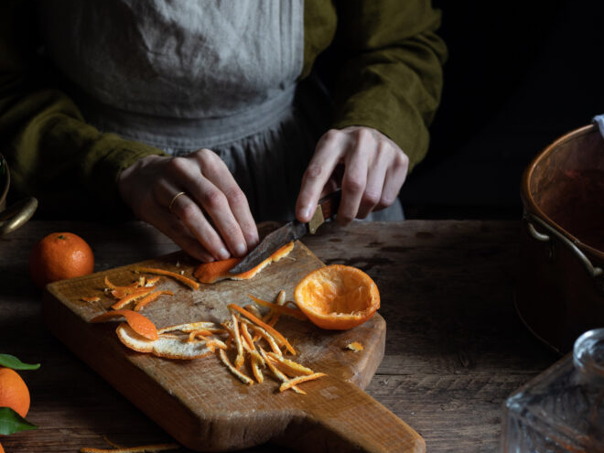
Of the wooden cutting board and the paring knife, the one with the larger depth is the paring knife.
The distance between the lens and the point at column 6, row 263 is 121.8 centimetres.
From the lens, the halved orange is about 113.0 centimetres away.
The distance between the lens and the point at column 262, row 160 is 150.7 centimetres.
Looking through the camera, the point at column 219, row 139 is about 148.1 centimetres away.
